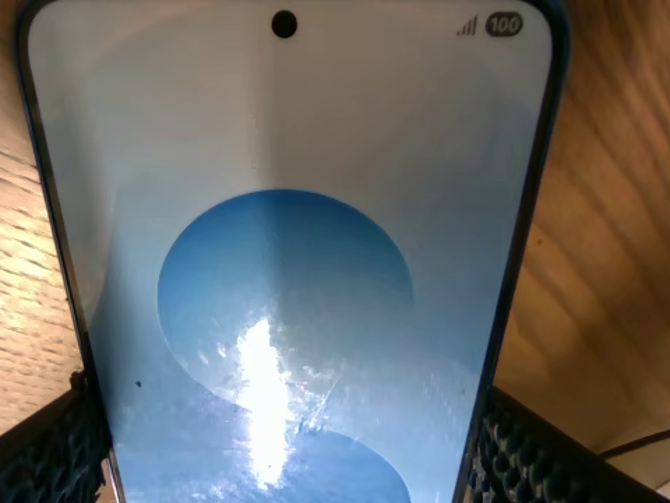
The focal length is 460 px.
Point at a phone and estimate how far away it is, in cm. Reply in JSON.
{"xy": [291, 144], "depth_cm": 6.6}
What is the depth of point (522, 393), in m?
0.202
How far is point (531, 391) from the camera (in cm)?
20.4
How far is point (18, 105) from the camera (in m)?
0.079
